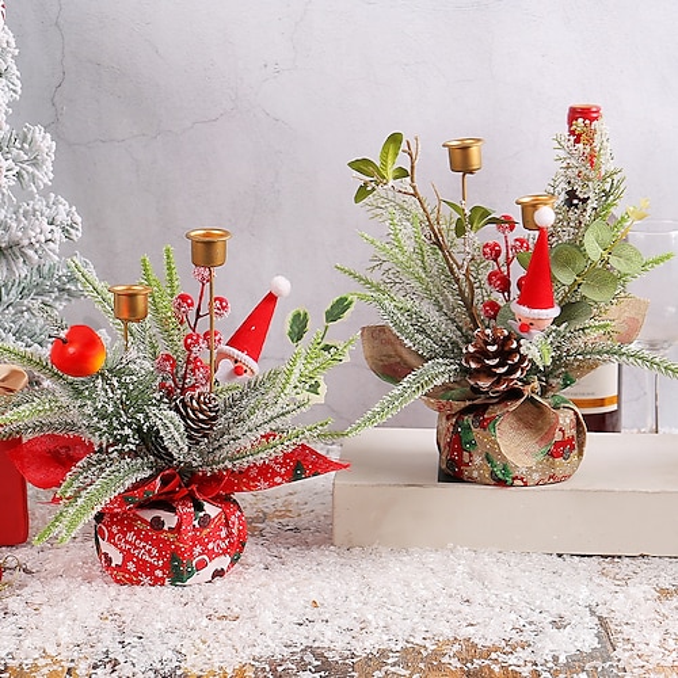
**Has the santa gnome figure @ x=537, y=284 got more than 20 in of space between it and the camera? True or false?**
true

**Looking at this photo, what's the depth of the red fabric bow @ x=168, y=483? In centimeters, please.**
127.3 cm

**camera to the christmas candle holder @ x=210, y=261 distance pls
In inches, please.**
49.1 in

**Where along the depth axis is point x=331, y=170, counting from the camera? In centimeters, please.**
165.3 cm

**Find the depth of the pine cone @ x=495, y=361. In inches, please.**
51.1 in

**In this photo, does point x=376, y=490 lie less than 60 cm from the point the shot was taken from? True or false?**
false

